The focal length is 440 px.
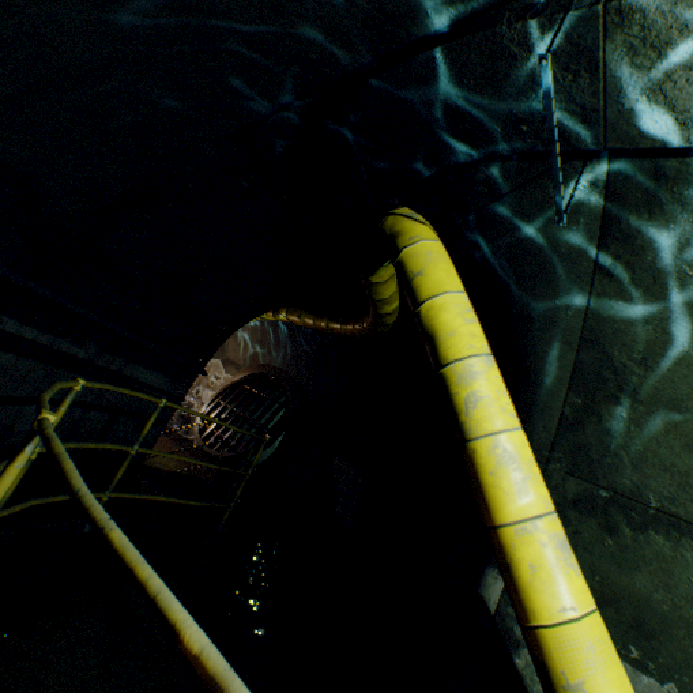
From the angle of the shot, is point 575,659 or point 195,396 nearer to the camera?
point 575,659

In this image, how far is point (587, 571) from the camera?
3.18 metres

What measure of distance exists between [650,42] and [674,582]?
3.13 metres

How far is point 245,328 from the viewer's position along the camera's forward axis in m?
12.4

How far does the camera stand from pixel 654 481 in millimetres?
3077

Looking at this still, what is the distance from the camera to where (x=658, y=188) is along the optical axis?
2.48m

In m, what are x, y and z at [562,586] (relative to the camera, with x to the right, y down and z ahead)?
(1.12, 1.23, 2.33)

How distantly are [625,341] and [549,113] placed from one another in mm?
1933

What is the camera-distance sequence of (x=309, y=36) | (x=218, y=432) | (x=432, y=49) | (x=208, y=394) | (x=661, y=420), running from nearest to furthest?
(x=432, y=49) → (x=309, y=36) → (x=661, y=420) → (x=218, y=432) → (x=208, y=394)

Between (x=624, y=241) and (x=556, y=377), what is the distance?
1147 mm

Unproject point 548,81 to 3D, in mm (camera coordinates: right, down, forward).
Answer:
(804, -1063, 1678)

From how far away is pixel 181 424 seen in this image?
1295cm

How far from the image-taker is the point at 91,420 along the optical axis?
5.42m

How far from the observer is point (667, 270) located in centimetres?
274

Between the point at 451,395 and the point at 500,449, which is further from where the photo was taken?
the point at 451,395

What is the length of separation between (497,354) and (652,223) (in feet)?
5.69

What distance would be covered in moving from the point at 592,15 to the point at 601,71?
27 cm

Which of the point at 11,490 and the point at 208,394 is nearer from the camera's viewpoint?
the point at 11,490

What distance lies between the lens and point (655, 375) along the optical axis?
302 cm

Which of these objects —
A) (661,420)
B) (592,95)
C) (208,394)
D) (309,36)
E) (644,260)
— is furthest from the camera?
(208,394)

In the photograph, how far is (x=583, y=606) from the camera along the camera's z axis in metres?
2.32

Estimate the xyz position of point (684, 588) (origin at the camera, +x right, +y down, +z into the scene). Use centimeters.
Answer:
(215, 153, 287)

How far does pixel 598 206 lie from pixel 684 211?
1.48 ft
